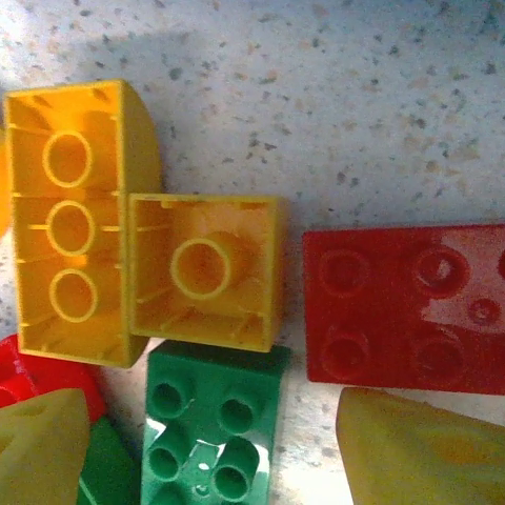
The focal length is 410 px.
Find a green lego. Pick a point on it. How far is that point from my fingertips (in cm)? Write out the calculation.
Where the fingertips would meet: pixel (211, 409), depth ≈ 9.3 cm
Green lego: pixel (211, 397), depth ≈ 9.3 cm
Ahead = object depth − fingertip depth = 9.3 − 9.3 = 0.0 cm
Right of the fingertips ≈ 0.0 cm
Down from the fingertips ≈ -0.3 cm
Straight-line distance = √(ahead² + right² + down²) = √(0.0² + 0.0² + (-0.3)²) = 0.3 cm
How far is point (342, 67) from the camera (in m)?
0.093
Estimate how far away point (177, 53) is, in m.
0.104
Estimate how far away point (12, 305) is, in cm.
13.3
